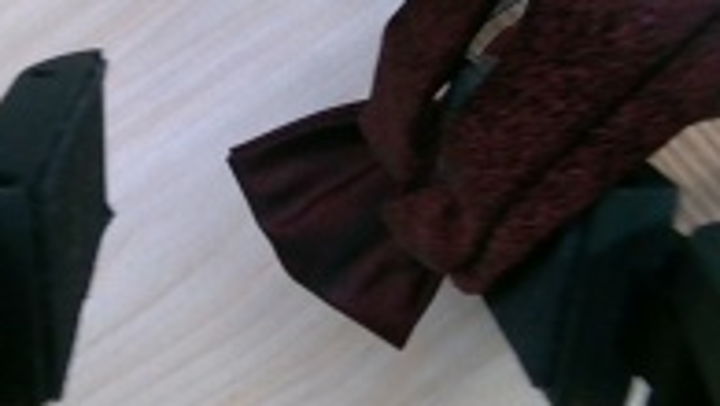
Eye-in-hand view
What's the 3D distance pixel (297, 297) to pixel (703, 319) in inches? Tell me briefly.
About 7 inches.

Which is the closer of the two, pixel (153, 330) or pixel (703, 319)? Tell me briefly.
Pixel (703, 319) is nearer the lens.

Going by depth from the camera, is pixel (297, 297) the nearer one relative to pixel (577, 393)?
no

